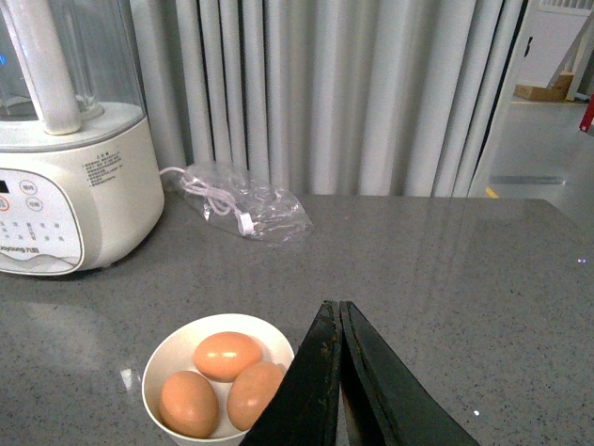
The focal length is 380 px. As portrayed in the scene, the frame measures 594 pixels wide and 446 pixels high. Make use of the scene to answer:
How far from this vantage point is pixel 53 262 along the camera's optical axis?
426 millimetres

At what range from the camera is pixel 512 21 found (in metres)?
0.535

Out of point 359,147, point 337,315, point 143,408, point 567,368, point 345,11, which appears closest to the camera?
point 337,315

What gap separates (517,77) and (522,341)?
42.5 cm

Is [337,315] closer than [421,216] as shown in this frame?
Yes

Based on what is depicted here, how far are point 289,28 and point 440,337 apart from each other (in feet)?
1.518

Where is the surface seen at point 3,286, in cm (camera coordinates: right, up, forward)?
(-35.8, -7.7, 45.3)

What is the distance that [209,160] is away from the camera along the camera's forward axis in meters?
0.651

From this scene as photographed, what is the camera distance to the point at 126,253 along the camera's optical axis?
484 mm

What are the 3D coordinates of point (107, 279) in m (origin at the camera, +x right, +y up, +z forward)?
(-0.236, -0.071, 0.465)

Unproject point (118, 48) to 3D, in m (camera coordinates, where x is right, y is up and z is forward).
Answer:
(-0.247, 0.242, 0.518)

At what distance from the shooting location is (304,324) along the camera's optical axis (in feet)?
1.324

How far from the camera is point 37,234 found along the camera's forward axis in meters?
0.409

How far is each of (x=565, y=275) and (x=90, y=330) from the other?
58.2 cm

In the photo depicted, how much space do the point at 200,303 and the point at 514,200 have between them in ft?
1.881

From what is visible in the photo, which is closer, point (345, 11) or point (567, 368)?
point (567, 368)

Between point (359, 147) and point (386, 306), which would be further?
point (359, 147)

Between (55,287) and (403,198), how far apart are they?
21.79 inches

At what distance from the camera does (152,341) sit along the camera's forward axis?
38.0cm

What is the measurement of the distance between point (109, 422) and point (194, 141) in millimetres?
449

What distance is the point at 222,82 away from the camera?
57.8 cm

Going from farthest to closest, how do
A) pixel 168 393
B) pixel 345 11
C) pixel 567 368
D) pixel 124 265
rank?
1. pixel 345 11
2. pixel 124 265
3. pixel 567 368
4. pixel 168 393

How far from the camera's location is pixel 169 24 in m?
0.547
